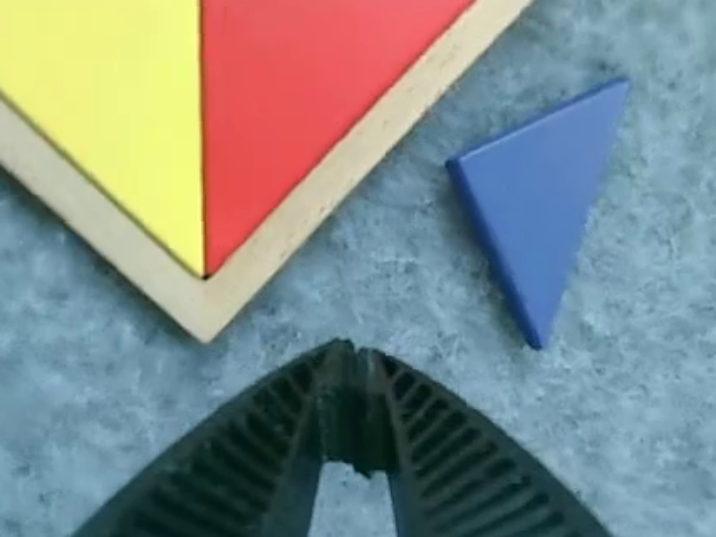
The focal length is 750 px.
Query: Please report the distance between the lens and the point at (562, 448).
Result: 17.7 cm
Query: Please report the distance between the lens and the point at (510, 225).
Result: 16.4 cm
Query: Please report the distance between the lens and the dark blue triangle @ (537, 197).
Result: 16.5 cm
Query: Please report the distance between the lens and the point at (673, 314).
Result: 17.9 cm
Query: Please report the distance between the lens and the point at (549, 29).
Result: 17.5 cm
Query: Please report the distance between the lens and the point at (674, 450).
Result: 17.9 cm
Query: How far from the camera would you say the point at (104, 319) is?
Result: 16.9 cm
